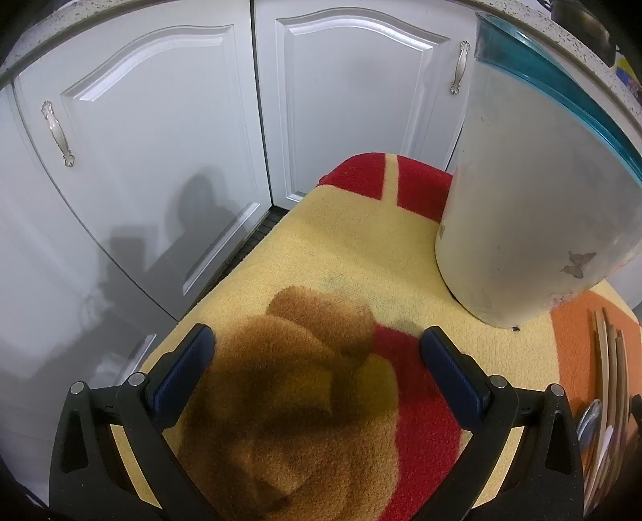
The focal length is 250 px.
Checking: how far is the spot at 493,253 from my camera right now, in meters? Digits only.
0.082
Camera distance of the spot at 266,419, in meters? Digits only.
0.085
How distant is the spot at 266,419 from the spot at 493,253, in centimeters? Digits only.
11.5
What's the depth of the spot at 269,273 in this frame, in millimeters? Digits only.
126
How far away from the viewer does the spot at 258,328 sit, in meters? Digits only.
0.109
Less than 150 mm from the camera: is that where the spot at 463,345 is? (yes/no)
Yes.
